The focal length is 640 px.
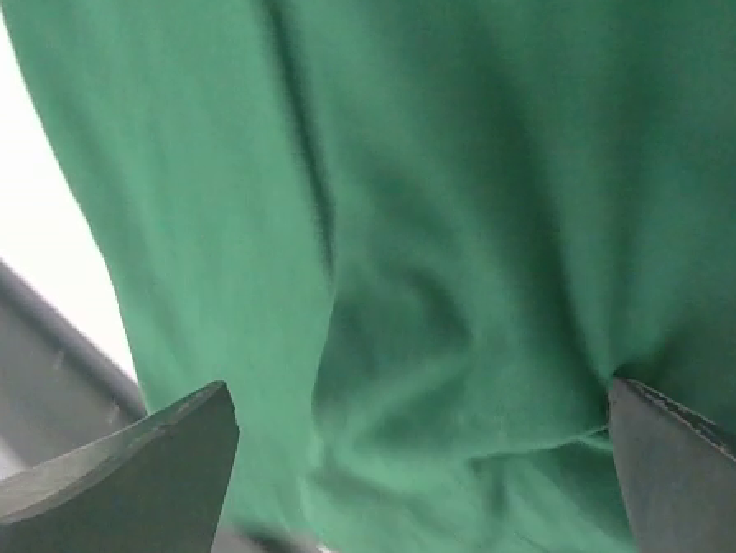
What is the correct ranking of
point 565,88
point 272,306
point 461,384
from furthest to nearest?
1. point 272,306
2. point 461,384
3. point 565,88

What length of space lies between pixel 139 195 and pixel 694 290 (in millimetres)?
187

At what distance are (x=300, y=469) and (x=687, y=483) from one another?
166 mm

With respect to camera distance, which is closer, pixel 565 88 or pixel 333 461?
pixel 565 88

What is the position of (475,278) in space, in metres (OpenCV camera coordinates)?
(0.026, 0.001, 0.154)

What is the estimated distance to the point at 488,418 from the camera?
163 mm

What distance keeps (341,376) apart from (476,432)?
1.82 inches

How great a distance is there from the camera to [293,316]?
0.208 metres

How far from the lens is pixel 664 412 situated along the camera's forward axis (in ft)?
0.372

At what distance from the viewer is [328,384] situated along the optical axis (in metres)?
0.196

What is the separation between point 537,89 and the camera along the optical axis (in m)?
0.130

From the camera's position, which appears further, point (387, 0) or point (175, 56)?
point (175, 56)

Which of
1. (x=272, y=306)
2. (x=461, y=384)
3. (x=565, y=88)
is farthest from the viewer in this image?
(x=272, y=306)

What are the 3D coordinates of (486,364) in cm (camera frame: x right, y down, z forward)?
(3.0, 2.2, 16.0)

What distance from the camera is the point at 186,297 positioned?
244 millimetres

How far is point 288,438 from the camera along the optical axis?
23.8 centimetres

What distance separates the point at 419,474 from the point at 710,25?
0.450 feet

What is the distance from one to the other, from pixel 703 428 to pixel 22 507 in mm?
103

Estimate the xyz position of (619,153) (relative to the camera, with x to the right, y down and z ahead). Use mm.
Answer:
(50, -25, 125)

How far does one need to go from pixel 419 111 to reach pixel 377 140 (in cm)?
1.5

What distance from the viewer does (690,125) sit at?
11.6 centimetres

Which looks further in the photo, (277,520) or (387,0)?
(277,520)

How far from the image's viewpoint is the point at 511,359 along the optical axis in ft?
0.506
